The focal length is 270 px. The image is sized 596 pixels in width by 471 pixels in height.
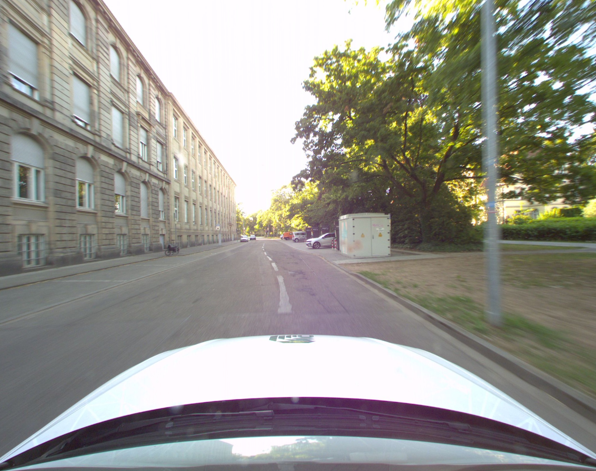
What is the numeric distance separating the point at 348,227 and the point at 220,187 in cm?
4472

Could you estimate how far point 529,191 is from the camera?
17712 mm

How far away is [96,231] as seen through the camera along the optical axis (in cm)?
1561

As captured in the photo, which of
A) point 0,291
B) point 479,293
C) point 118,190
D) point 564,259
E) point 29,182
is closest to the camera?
point 479,293

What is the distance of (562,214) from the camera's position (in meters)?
33.9

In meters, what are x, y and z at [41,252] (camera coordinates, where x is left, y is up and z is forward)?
(11.72, -0.78, 12.01)

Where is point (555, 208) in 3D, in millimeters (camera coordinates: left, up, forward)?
(-31625, 3235, 34712)

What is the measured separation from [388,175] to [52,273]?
737 inches

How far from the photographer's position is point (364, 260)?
13499mm

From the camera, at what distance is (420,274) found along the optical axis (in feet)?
28.2

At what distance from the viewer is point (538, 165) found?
15.1 metres

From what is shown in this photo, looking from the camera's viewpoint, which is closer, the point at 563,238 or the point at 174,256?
the point at 174,256

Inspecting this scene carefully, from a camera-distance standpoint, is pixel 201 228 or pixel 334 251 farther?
pixel 201 228

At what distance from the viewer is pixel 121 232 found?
18.2 meters

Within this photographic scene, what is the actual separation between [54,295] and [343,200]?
25834 mm

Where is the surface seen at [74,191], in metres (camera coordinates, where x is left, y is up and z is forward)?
(11.63, 2.25, 13.68)

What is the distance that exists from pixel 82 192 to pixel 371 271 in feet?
53.5

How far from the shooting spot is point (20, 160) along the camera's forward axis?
11.1 metres

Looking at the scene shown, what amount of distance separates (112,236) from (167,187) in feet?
34.3

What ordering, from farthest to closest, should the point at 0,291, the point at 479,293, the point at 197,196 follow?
the point at 197,196 > the point at 0,291 > the point at 479,293

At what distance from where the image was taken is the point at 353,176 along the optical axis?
21.4 metres

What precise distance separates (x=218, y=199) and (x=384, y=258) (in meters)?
44.4
